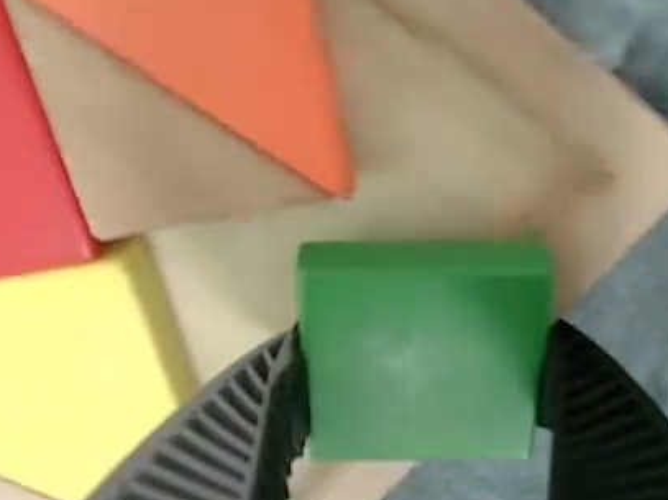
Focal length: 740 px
The green square near x=420, y=348 is approximately 37 mm in width.
The square wooden tray near x=613, y=166 appears at a camera distance of 111 mm.
The actual distance between the orange parallelogram near x=186, y=5 and the yellow triangle near x=40, y=363 is close to 65 mm.
